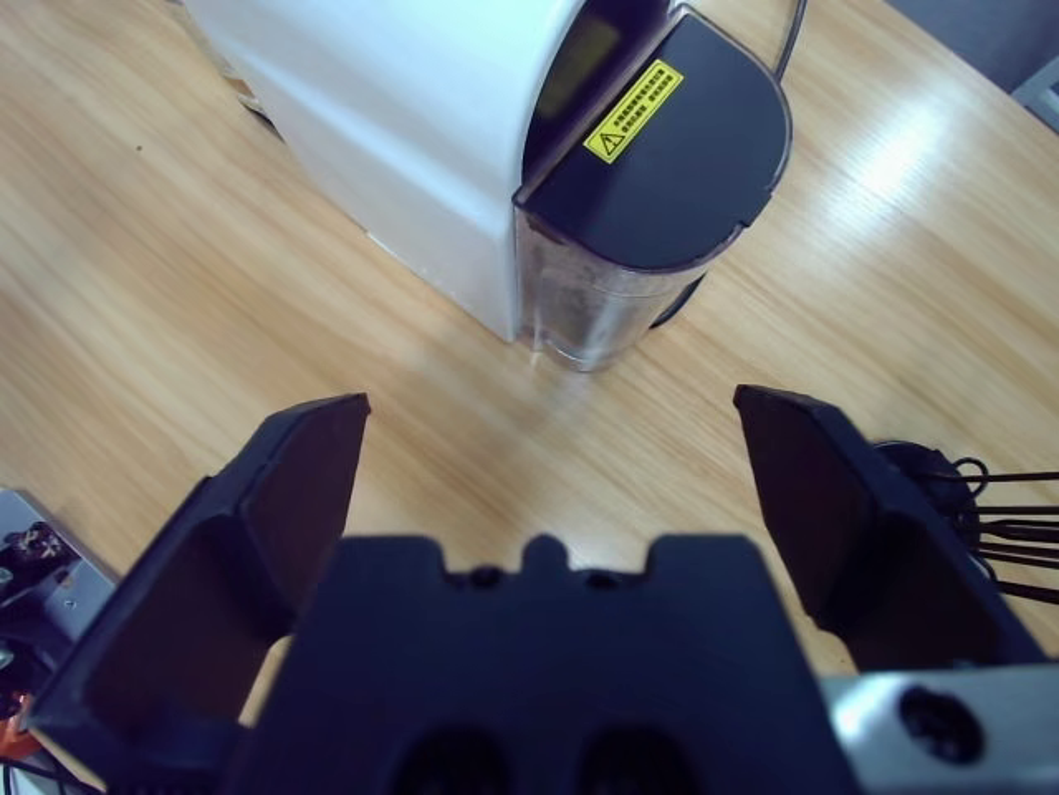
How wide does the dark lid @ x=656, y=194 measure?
0.064 m
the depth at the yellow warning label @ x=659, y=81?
0.177 m
